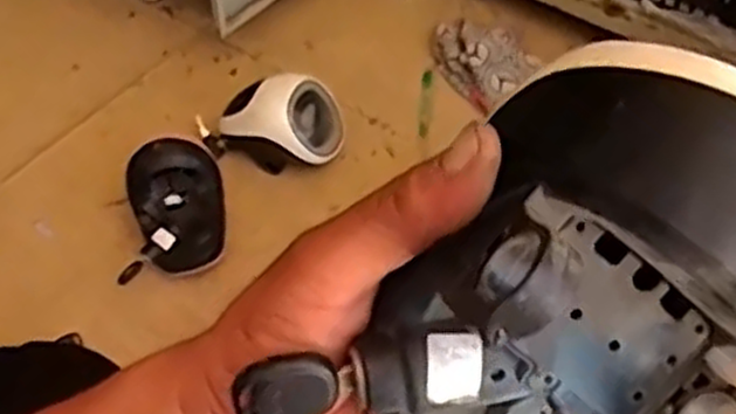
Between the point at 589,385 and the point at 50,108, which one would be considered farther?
the point at 50,108

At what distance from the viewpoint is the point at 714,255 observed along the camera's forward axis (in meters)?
0.225

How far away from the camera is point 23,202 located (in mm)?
1093

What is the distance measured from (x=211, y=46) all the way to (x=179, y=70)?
6.8cm

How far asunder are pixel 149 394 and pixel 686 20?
1090 mm

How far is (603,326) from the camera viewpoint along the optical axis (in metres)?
0.267

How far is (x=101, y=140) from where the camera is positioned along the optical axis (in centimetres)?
115.6

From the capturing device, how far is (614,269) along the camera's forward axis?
262mm

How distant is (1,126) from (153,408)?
1072mm

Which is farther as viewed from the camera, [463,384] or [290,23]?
[290,23]

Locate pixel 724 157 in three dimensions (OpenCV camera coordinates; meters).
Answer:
(0.086, -0.012, 0.222)

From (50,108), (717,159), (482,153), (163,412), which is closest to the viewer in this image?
(717,159)

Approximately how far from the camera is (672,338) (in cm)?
27.2

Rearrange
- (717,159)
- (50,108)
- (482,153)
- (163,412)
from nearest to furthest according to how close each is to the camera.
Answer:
(717,159) < (482,153) < (163,412) < (50,108)

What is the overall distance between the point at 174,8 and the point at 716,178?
48.24 inches

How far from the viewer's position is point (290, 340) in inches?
10.81

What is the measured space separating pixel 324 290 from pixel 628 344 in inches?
3.57

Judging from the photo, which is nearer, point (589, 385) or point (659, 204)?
point (659, 204)

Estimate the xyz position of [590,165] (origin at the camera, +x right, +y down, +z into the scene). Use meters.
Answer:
(0.058, -0.011, 0.238)

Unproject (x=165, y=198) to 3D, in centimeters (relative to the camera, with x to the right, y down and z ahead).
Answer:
(-23.0, -1.0, 102.0)

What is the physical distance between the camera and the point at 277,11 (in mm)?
1320

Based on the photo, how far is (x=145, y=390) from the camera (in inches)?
11.71

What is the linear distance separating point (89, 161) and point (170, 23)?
0.915ft
